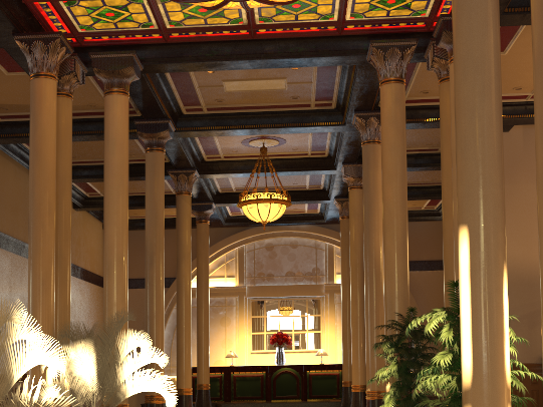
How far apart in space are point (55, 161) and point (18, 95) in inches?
162

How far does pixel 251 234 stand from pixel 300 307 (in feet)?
9.48

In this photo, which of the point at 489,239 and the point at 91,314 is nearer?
the point at 489,239

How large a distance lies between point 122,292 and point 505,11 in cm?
629

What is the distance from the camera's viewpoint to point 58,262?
12.2 m

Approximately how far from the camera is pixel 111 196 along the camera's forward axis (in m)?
12.4

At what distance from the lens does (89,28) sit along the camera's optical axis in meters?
12.5

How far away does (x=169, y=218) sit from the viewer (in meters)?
28.0

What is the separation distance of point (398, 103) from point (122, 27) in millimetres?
4020

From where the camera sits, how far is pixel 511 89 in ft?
52.2

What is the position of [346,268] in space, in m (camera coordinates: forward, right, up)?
(23.65, 2.09, -1.77)

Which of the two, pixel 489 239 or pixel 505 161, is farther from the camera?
pixel 505 161

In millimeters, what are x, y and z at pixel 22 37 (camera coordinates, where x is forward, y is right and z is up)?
(11800, -3325, 2185)

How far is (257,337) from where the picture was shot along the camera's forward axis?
28.1 metres

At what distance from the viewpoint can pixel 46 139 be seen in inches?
461

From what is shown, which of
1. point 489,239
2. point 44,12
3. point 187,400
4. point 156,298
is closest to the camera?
point 489,239

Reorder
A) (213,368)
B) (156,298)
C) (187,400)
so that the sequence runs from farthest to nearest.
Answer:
(213,368), (187,400), (156,298)

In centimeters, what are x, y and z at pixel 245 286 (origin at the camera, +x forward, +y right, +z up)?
(2820, -78, -270)

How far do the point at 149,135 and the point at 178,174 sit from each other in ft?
13.3

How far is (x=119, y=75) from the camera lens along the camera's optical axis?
12.7m

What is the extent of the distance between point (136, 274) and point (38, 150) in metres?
17.3

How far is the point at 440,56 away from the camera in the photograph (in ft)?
40.8

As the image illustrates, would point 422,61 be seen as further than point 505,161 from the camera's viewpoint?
No
